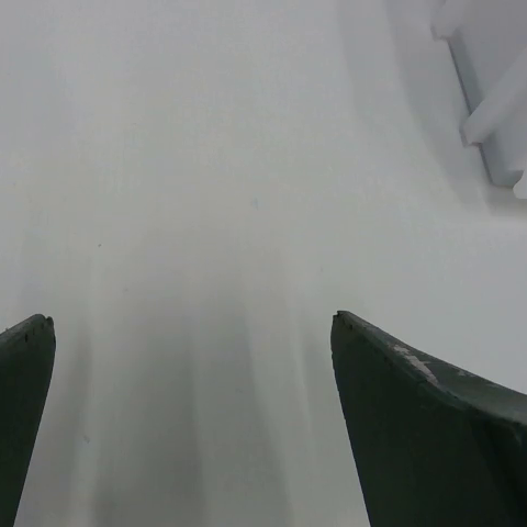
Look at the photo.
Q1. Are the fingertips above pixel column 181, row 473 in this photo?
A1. yes

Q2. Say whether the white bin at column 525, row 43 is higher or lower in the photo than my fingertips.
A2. higher

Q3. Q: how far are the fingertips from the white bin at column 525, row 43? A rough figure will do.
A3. 22 cm

